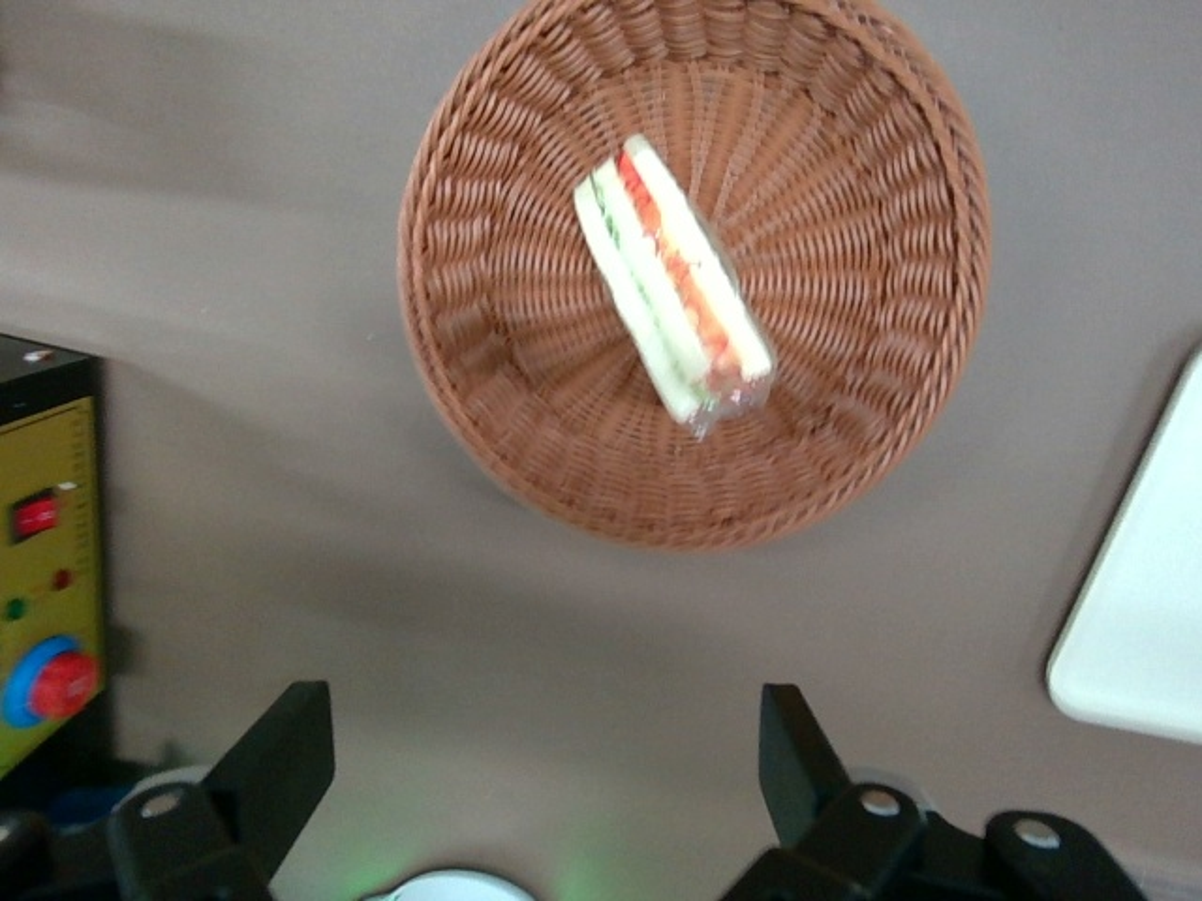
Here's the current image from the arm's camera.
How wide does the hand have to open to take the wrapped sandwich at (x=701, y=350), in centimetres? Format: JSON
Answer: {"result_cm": 5.1}
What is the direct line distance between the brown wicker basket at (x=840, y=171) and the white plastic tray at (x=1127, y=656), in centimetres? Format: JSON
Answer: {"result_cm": 36.6}
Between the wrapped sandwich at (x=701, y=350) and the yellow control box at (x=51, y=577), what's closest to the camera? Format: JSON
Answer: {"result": "wrapped sandwich"}
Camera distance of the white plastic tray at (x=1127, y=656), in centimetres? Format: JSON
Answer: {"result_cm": 47.2}
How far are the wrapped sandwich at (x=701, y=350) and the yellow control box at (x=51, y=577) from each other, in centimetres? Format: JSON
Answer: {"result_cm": 42.7}
